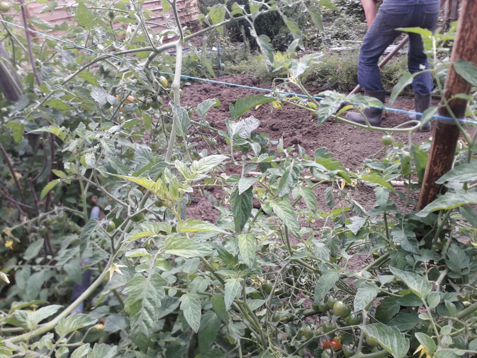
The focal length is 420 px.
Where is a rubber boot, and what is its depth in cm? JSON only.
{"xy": [421, 107], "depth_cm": 315.0}
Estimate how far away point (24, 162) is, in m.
1.944
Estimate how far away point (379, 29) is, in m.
2.975
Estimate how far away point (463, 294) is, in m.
1.296
